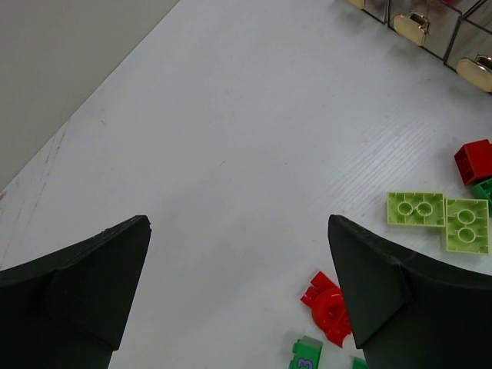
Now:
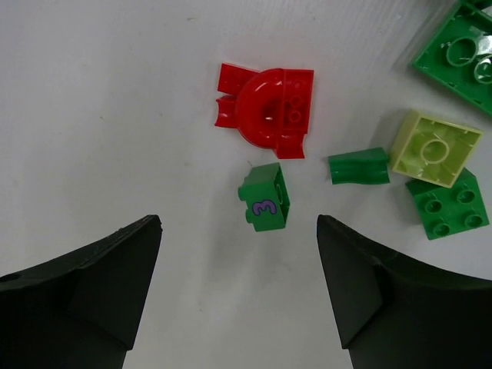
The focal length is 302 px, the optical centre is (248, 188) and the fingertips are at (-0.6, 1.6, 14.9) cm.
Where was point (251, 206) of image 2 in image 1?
[297, 359]
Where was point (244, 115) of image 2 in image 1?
[319, 304]
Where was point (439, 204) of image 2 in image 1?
out of view
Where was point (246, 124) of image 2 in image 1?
[317, 309]
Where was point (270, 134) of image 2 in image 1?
[328, 323]
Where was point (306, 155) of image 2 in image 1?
[341, 347]
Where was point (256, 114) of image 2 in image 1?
[325, 308]
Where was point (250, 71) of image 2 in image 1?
[333, 283]
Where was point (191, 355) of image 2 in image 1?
out of view
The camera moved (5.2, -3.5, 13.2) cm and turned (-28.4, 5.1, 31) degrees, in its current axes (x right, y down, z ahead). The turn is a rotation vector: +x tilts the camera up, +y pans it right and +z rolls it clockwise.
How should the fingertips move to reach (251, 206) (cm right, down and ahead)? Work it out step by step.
In image 1: (297, 359)
Lens distortion: small
With the camera's turn undone = (297, 359) rotated by (28.4, -5.1, -31) degrees = (300, 164)
Parallax in x = 300 - 251 = 49 px
Pixels from centre = 300 - 248 = 52 px
Depth = (focal length * move right - pixels from centre * move ahead) / parallax = (302 * 5.2 - 52 * 13.2) / 49 = (1570.4 - 686.4) / 49 = 884 / 49 = 18.0 cm
Right of the camera = (x - centre x) * depth / focal length = (251 - 248) * 18.0 / 302 = 0.2 cm
Down from the camera = (y - centre y) * depth / focal length = (206 - 188) * 18.0 / 302 = 1.1 cm
From the fingertips = (right, down, depth) - fingertips = (0.2, 1.1, 18.0) - (-0.6, 1.6, 14.9) = (0.8, -0.5, 3.1) cm
Would the fingertips close on that exact spot? no
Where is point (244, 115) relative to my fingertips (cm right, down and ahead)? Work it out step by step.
In image 1: (319, 304)
Lens distortion: small
With the camera's turn undone = (319, 304) rotated by (28.4, -5.1, -31) degrees = (298, 112)
Parallax in x = 298 - 244 = 54 px
Pixels from centre = 298 - 248 = 50 px
Depth = (focal length * move right - pixels from centre * move ahead) / parallax = (302 * 5.2 - 50 * 13.2) / 54 = (1570.4 - 660) / 54 = 910.4 / 54 = 16.9 cm
Right of the camera = (x - centre x) * depth / focal length = (244 - 248) * 16.9 / 302 = -0.2 cm
Down from the camera = (y - centre y) * depth / focal length = (115 - 188) * 16.9 / 302 = -4.1 cm
From the fingertips = (right, down, depth) - fingertips = (-0.2, -4.1, 16.9) - (-0.6, 1.6, 14.9) = (0.4, -5.7, 2.0) cm
Would the fingertips close on that exact spot? no
